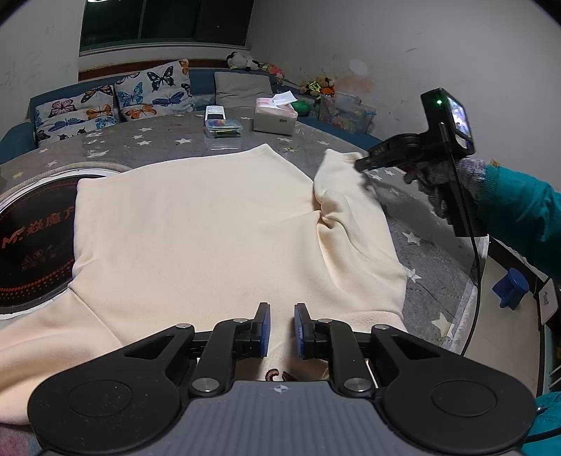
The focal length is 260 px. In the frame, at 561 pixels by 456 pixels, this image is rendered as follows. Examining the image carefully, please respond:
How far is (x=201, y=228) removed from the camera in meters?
0.23

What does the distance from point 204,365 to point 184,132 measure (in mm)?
476

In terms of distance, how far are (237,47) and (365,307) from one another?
130.79 inches

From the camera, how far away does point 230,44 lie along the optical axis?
7.509 ft

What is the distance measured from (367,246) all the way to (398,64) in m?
2.20

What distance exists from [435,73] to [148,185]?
2171mm

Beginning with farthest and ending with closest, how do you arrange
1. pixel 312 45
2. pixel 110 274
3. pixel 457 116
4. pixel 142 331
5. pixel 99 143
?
pixel 312 45
pixel 99 143
pixel 457 116
pixel 110 274
pixel 142 331

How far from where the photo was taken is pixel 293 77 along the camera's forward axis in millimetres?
2331

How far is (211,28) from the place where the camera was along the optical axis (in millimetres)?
2137

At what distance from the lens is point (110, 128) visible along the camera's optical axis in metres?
0.43

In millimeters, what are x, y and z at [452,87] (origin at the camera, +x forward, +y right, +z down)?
(1383, 1287, -1204)

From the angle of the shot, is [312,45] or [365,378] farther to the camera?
[312,45]

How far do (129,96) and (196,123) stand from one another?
4.888 ft

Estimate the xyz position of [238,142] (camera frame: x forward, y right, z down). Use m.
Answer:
(0.428, -0.077, -0.183)

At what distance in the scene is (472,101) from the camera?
1.32 m

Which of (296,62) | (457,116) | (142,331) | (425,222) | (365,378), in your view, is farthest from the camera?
(296,62)

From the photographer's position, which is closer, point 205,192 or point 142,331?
point 142,331

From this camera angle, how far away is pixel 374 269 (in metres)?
0.20

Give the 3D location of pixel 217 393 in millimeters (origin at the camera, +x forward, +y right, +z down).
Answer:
(56, -16, 37)

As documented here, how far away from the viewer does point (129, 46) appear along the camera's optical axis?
154.1 cm

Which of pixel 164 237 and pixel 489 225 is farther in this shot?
pixel 489 225

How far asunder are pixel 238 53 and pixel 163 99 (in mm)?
969

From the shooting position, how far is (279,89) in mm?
2288
